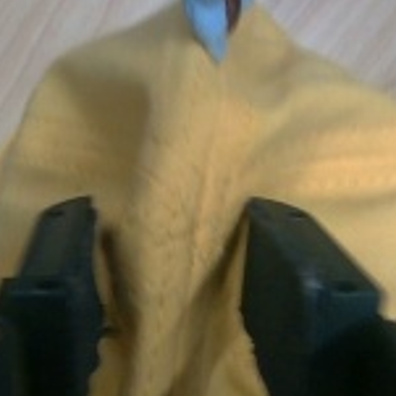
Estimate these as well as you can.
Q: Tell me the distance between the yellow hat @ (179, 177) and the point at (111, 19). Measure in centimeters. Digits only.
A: 17.6
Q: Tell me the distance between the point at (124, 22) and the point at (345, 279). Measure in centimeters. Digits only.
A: 20.5
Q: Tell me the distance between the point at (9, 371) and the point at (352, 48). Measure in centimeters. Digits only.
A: 22.3
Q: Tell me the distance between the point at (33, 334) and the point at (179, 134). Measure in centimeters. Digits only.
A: 4.6
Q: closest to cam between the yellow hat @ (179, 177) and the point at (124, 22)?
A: yellow hat @ (179, 177)
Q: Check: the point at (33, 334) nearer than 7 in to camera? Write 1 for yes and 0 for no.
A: 1
